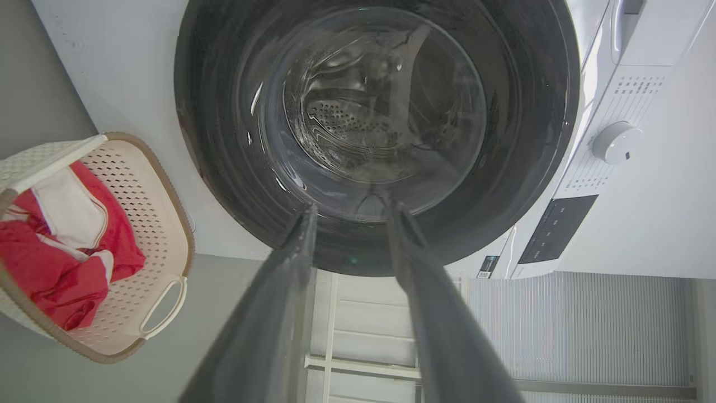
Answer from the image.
What distance separates point (x=218, y=81) from the camera?
Answer:
0.345 m.
Roughly how far is the basket seen at (x=139, y=212) from point (x=523, y=268) in the actual scene?
Answer:
0.716 m.
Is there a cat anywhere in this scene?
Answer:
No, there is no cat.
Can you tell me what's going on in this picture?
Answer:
A gripper with two dark fingers is in front of the round door of a white front-loading washing machine, with a beige basket of red and white clothes nearby.
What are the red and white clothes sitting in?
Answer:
In a beige perforated basket.
